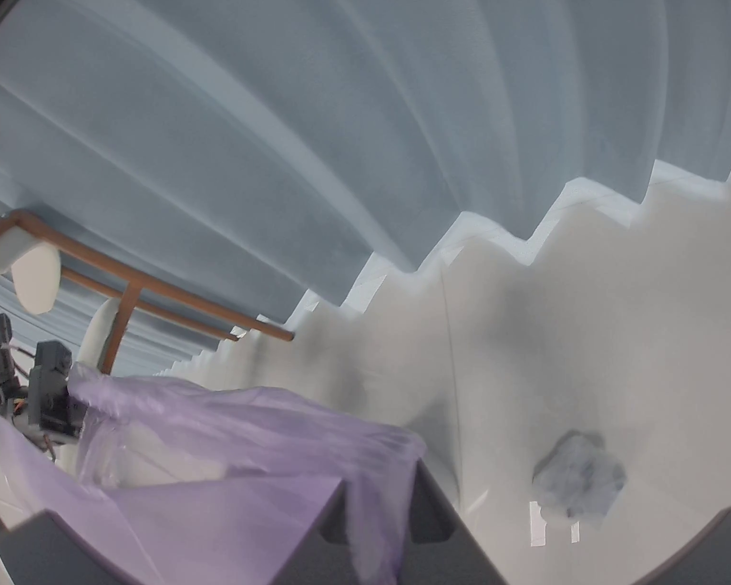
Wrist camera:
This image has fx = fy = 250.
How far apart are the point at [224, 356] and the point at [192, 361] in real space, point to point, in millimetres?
Estimated: 425 millimetres.

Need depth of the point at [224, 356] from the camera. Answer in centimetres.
The depth is 84.0 centimetres.

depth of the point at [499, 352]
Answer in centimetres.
Roughly 31.4 centimetres from the viewpoint.

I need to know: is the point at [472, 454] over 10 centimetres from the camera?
yes

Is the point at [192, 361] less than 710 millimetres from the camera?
no

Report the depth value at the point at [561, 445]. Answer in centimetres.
21.1 centimetres from the camera.

